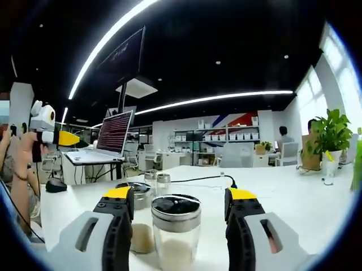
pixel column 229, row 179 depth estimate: 60.6 cm.
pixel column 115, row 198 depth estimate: 7.9 cm.
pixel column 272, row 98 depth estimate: 339.7 cm.
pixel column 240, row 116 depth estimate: 450.8 cm.
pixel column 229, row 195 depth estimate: 9.0 cm.
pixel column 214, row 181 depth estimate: 57.7 cm.
